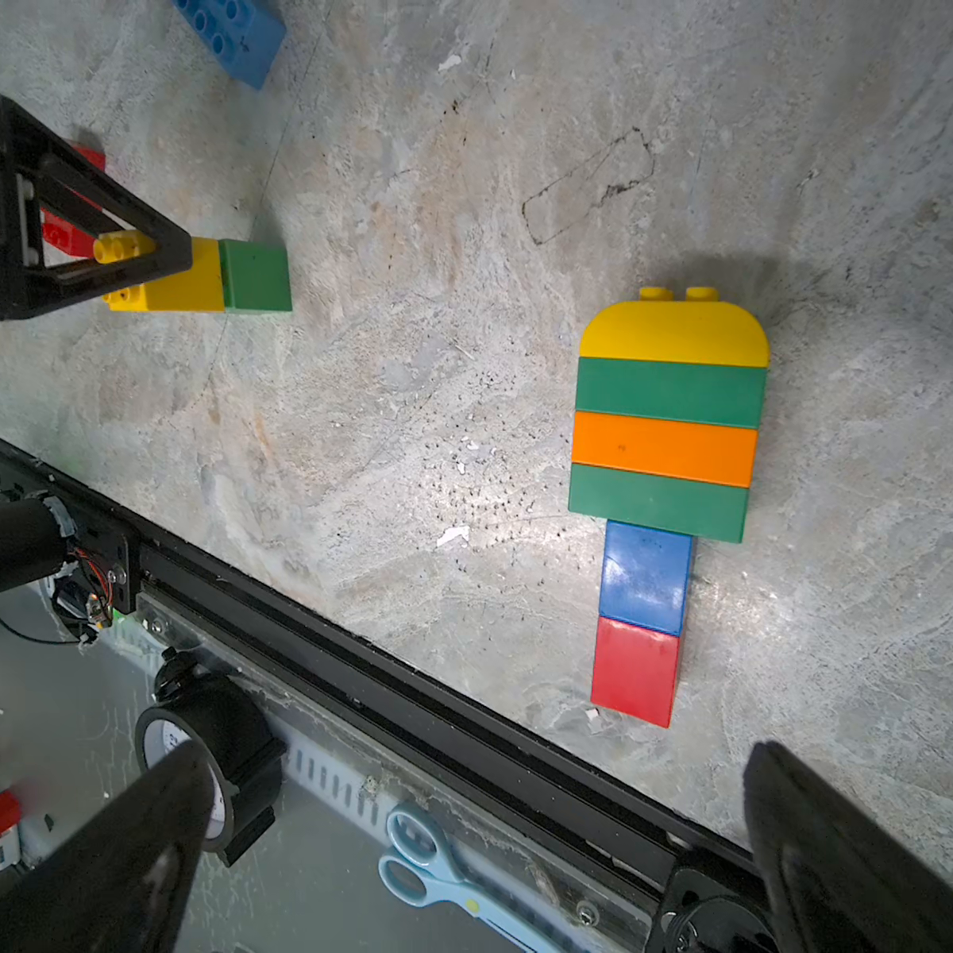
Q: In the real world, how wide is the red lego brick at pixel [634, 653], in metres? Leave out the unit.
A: 0.032
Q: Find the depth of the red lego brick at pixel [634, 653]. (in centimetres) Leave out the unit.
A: 21.4
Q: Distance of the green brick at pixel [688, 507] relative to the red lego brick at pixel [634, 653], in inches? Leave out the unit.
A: 2.4
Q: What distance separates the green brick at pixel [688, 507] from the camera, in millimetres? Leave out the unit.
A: 195
